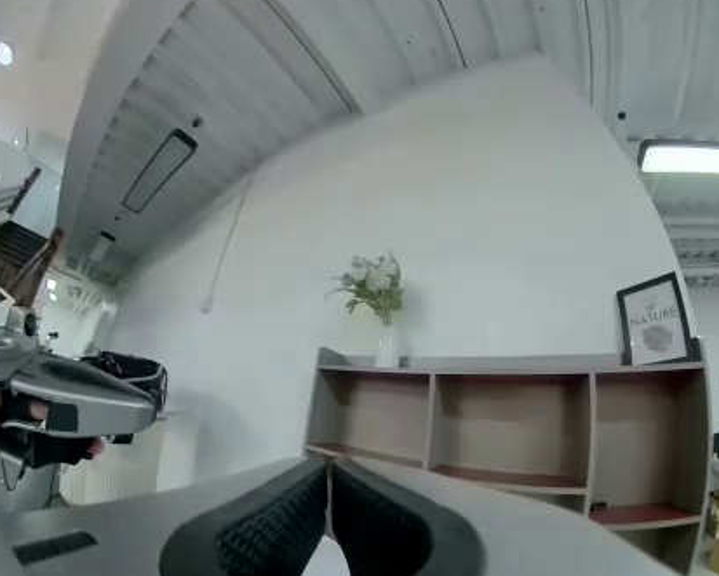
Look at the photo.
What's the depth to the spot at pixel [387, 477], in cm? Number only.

7.8

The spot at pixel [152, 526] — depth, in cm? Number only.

3.5

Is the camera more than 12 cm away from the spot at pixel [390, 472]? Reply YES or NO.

NO

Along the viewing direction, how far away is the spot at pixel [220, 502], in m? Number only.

0.052

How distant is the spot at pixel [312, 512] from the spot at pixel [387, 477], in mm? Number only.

34

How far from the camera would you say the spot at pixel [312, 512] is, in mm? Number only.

79

